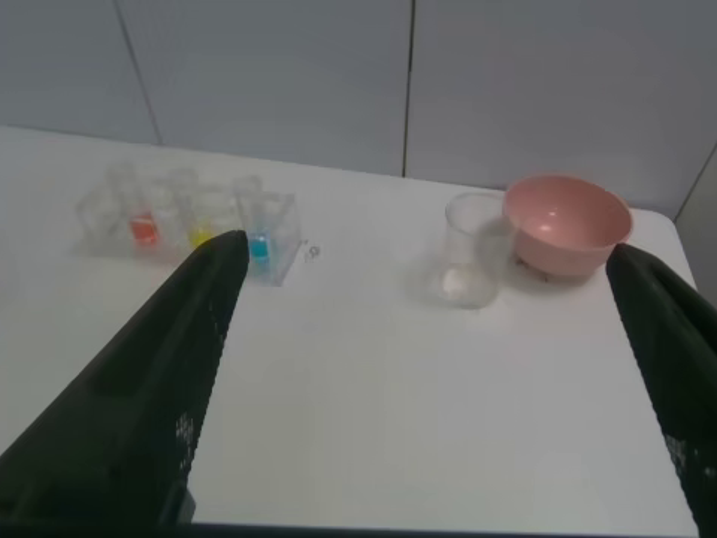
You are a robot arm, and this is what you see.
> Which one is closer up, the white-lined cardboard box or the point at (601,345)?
not visible
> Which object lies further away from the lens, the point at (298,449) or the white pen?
not in this picture
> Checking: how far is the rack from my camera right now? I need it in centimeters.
61.1
